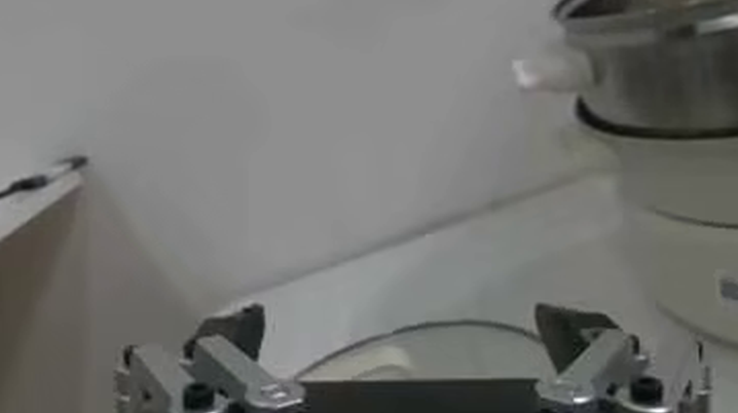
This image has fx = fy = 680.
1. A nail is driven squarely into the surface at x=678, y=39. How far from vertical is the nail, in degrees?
Around 89°.
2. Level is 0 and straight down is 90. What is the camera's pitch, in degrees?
Around 19°.
